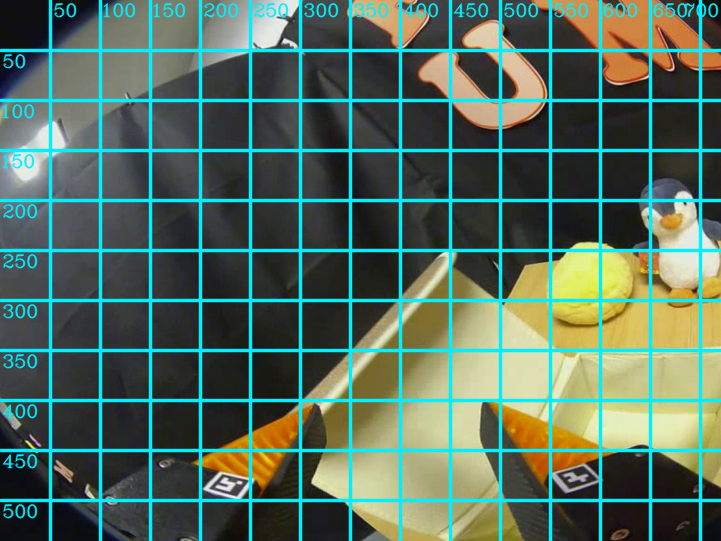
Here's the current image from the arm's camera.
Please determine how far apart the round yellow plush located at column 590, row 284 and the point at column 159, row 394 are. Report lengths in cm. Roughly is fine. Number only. 97
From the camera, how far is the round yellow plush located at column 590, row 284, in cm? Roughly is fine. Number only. 39
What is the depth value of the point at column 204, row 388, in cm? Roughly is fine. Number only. 66
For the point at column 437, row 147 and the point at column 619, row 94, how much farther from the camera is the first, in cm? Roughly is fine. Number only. 52
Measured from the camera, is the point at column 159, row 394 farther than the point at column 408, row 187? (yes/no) No.
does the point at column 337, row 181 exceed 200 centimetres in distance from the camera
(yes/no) No.
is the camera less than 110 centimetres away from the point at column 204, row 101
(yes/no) Yes.
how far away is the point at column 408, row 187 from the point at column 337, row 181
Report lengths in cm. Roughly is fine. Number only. 23
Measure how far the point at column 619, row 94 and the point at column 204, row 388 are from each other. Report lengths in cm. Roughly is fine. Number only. 123
